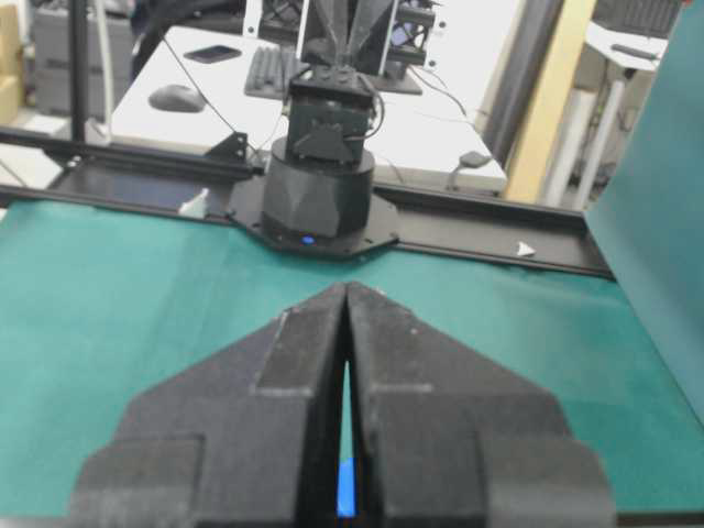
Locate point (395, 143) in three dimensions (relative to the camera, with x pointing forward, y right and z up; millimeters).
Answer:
(1167, 78, 213)

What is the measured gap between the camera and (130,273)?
677 mm

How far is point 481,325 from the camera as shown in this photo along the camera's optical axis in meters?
0.698

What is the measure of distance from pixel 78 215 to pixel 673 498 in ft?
2.030

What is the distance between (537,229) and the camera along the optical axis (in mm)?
932

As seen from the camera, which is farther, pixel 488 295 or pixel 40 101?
pixel 40 101

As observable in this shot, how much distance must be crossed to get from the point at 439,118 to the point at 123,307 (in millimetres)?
858

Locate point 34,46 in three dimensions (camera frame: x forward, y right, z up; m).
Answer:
(2.862, -1.254, 0.913)

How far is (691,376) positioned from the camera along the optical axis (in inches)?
25.59

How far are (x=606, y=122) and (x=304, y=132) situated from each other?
1867 millimetres

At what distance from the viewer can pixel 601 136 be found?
236.1 centimetres

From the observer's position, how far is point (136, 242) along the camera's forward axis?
72.8 centimetres

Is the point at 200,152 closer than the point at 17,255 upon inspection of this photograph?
No

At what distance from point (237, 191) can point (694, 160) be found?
1.613ft

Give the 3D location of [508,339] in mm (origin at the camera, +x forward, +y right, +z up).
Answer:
(682, 154, -62)

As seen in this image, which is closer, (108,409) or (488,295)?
(108,409)

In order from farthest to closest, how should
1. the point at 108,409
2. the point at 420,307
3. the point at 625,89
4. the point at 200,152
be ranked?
the point at 625,89 > the point at 200,152 > the point at 420,307 > the point at 108,409

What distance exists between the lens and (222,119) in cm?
110.6

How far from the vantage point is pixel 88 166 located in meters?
0.873

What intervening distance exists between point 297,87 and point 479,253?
0.286 metres

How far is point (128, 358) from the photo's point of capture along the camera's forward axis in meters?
0.570

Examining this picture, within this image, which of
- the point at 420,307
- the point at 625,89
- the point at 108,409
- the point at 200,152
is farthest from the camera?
the point at 625,89

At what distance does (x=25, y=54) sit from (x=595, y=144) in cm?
225.4
